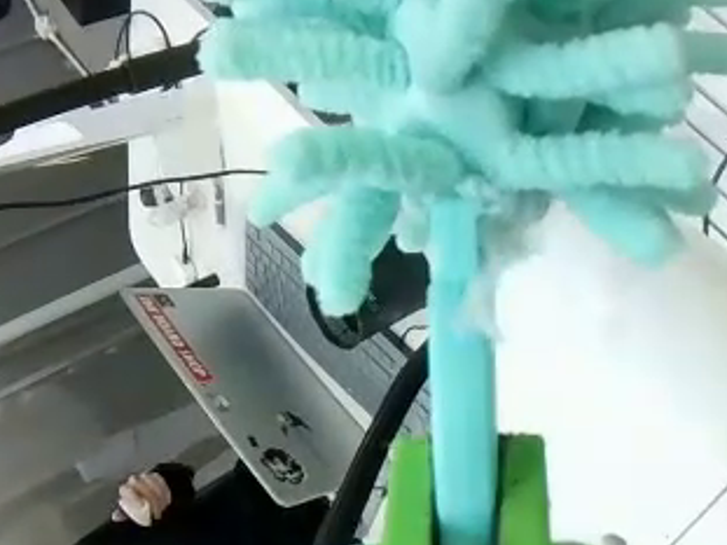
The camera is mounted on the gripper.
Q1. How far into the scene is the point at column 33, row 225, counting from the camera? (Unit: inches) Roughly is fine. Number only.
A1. 126

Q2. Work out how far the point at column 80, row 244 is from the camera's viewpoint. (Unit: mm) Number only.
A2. 3206

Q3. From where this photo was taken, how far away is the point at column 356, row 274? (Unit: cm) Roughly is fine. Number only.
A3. 13

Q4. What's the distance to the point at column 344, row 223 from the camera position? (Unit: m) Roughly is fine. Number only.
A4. 0.12

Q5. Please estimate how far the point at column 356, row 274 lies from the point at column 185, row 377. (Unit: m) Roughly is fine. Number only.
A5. 0.85

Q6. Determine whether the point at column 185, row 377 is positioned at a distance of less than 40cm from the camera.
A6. no

